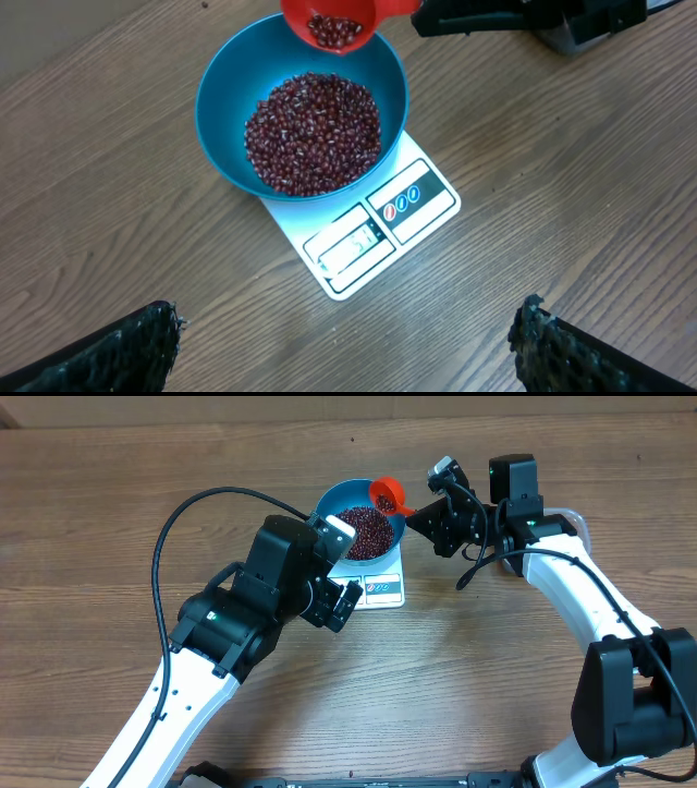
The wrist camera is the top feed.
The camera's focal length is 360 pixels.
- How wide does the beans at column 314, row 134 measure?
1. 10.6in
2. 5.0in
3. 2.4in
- 2
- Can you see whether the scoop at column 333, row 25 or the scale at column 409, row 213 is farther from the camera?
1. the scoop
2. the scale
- 2
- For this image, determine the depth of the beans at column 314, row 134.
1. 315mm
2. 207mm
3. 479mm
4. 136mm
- 1
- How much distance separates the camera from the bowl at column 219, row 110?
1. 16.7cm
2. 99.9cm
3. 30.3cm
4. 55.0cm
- 3
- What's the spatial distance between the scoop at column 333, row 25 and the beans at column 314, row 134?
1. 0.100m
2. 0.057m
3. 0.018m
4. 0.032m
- 1
